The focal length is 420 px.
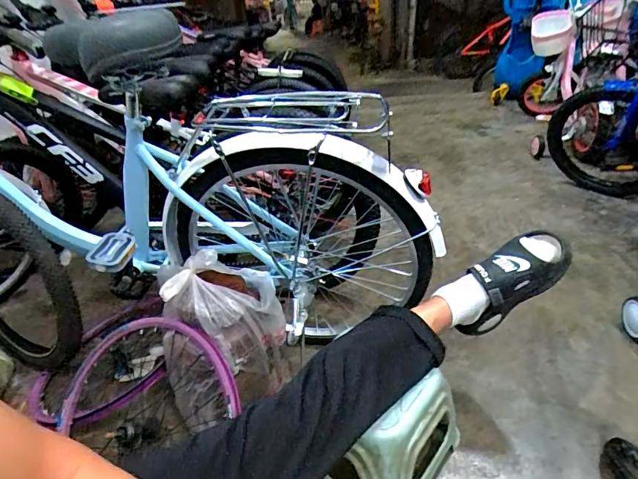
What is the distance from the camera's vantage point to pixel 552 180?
1842 mm

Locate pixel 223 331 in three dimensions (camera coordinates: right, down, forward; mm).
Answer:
(-177, 171, 770)

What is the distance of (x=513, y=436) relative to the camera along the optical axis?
2.886ft

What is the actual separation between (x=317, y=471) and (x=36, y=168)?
1.26 meters

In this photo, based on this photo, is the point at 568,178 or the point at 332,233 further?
the point at 568,178

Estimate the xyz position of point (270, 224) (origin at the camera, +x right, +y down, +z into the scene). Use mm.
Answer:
(-113, -34, 965)

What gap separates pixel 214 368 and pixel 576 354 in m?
0.89

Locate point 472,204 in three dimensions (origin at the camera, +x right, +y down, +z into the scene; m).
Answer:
(0.598, -0.135, 1.652)

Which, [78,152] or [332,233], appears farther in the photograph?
[78,152]

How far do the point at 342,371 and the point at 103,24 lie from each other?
2.312 feet

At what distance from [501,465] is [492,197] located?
3.734 feet

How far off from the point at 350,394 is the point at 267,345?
25.4cm

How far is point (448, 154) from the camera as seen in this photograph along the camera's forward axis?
7.300 feet

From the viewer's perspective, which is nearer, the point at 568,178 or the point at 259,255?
the point at 259,255

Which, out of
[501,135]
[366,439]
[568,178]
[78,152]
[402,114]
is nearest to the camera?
[366,439]

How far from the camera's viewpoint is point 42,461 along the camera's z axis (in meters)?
0.29

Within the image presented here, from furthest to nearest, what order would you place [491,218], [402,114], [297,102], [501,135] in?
[402,114], [501,135], [491,218], [297,102]

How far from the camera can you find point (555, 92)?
242.8cm

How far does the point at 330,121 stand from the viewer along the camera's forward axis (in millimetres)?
698

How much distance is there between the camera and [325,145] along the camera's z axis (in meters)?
0.73

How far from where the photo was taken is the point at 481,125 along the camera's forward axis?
2491 mm

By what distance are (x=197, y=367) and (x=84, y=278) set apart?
2.838 ft

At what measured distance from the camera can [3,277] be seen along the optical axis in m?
1.32
